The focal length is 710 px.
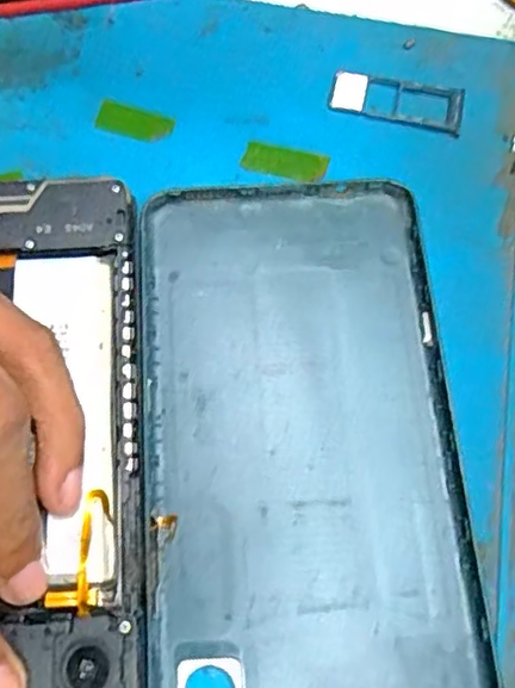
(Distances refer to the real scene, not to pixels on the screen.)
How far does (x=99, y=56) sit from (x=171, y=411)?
11.5 cm

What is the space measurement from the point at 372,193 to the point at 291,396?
0.062m

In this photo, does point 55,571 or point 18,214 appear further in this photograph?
point 18,214

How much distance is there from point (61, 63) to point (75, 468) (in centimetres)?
12.8

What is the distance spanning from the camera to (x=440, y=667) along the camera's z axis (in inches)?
6.60

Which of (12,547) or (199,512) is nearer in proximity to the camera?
(12,547)

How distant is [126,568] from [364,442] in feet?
0.212

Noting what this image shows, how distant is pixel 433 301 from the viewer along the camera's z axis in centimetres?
18.9

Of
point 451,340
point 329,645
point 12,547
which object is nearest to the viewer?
point 12,547

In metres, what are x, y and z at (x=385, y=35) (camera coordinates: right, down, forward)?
(0.040, -0.098, 0.221)

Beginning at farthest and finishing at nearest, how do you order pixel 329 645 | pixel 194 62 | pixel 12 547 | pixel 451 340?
pixel 194 62
pixel 451 340
pixel 329 645
pixel 12 547

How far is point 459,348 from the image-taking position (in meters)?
0.188

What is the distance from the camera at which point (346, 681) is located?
165 millimetres

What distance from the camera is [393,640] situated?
16.8 centimetres

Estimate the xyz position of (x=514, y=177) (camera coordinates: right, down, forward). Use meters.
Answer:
(0.072, -0.048, 0.206)

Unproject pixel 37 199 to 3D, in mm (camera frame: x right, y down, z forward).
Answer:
(-61, -40, 188)

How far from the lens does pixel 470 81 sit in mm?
213

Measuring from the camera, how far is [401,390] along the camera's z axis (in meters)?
0.185

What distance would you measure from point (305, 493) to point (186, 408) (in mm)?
36

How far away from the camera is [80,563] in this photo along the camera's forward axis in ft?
0.530

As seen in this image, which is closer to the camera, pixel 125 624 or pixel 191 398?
pixel 125 624

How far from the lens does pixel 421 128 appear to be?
0.690 ft

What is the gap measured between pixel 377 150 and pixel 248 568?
121 mm
